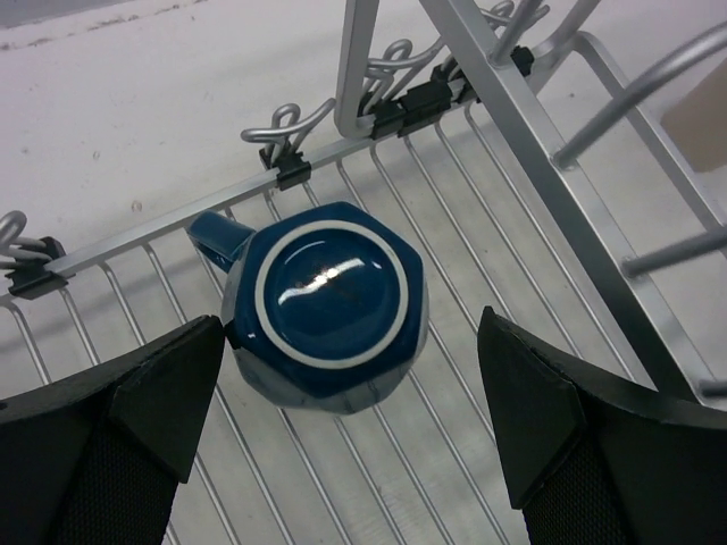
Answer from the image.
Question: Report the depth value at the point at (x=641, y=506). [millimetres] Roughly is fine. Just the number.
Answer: 65

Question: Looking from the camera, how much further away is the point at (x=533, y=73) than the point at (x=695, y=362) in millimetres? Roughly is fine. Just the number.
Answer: 180

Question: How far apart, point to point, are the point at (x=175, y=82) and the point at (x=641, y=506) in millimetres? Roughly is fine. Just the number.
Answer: 358

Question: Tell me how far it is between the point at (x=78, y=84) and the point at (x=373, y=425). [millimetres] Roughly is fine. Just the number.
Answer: 309

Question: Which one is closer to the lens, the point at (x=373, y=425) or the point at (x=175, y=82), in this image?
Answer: point at (x=373, y=425)

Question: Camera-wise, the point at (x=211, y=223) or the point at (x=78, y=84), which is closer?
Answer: point at (x=211, y=223)

